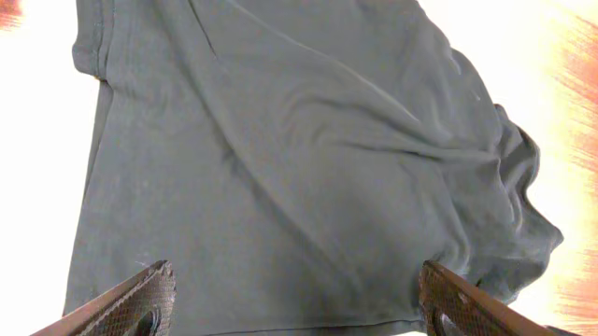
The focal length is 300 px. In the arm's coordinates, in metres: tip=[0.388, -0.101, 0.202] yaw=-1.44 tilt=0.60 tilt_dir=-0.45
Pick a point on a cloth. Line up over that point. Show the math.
Cloth: pixel (312, 159)
Going straight down, the gripper lands at: (220, 209)
Gap right in the image ≈ 0.096 m
Gap up in the image ≈ 0.053 m
Image right, in the arm's axes = (cos(yaw), sin(yaw)) = (cos(-1.44), sin(-1.44)) = (0.130, -0.991)
Image up, in the arm's axes = (-sin(yaw), cos(yaw)) = (0.991, 0.130)
Move = gap right × image right + gap up × image up = 0.096 × (0.130, -0.991) + 0.053 × (0.991, 0.130) = (0.065, -0.088) m
Target = tip + move = (0.388, -0.101) + (0.065, -0.088) = (0.453, -0.189) m
Length of the move = √(0.065² + (-0.088)²) = 0.109 m
Lined up already (within 0.02 m)? 0.109 ≥ 0.02, so no
